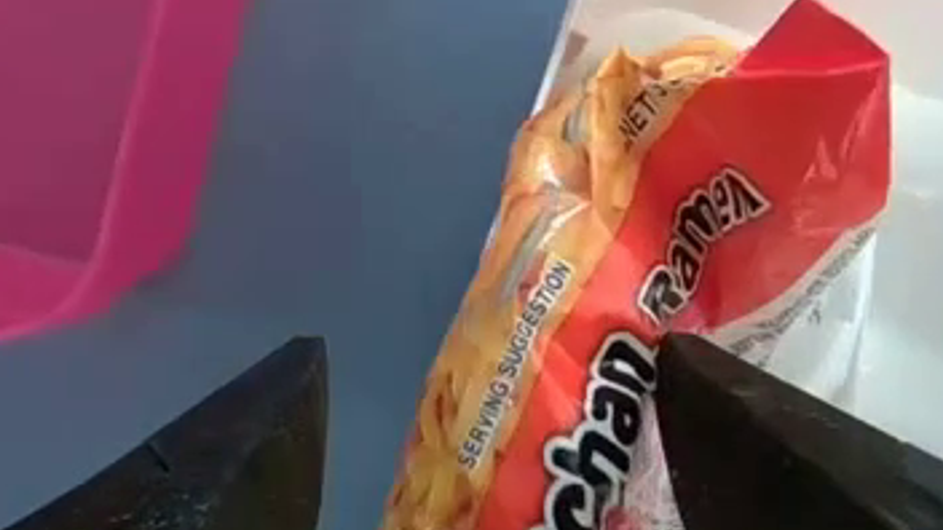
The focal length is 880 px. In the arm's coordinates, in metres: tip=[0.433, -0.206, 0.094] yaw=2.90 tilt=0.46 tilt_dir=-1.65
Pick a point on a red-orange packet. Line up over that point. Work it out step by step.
Red-orange packet: pixel (641, 400)
Where the gripper would land: (517, 380)
Gap right in the picture ≈ 0.015 m
Gap up in the picture ≈ -0.002 m
Picture right, in the arm's axes = (cos(yaw), sin(yaw)) = (cos(2.90), sin(2.90)) = (-0.971, 0.239)
Picture up, in the arm's axes = (-sin(yaw), cos(yaw)) = (-0.239, -0.971)
Move = gap right · picture right + gap up · picture up = 0.015 · (-0.971, 0.239) + (-0.002) · (-0.239, -0.971) = (-0.014, 0.006) m
New position = tip + move = (0.433, -0.206) + (-0.014, 0.006) = (0.419, -0.200) m
Distance to move = √((-0.014)² + 0.006²) = 0.015 m
Lined up to begin with (within 0.02 m)? 0.015 < 0.02, so yes
